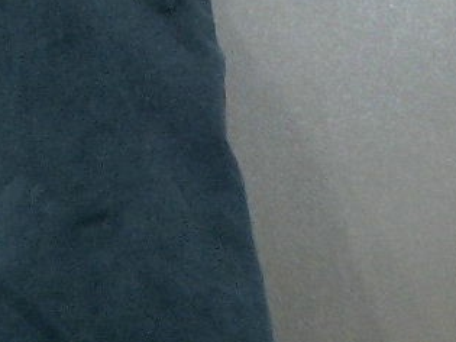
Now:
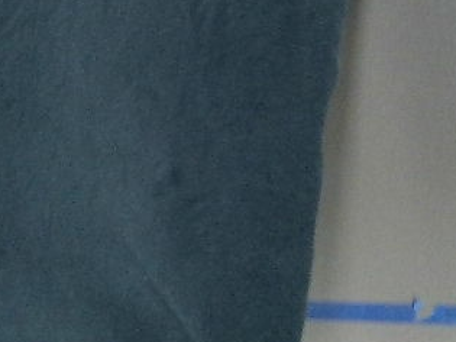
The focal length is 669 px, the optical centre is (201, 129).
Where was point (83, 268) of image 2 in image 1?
out of view
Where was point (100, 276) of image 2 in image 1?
out of view
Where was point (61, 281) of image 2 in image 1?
out of view
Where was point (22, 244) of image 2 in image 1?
out of view
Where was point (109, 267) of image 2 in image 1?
out of view
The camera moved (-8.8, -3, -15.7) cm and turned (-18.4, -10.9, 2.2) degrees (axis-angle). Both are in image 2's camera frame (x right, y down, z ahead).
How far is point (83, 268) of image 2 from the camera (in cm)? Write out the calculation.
In image 1: out of view, so can't triangulate
Depth by eye ≈ 38.9 cm
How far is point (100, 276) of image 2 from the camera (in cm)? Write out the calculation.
In image 1: out of view, so can't triangulate
Depth by eye ≈ 38.3 cm
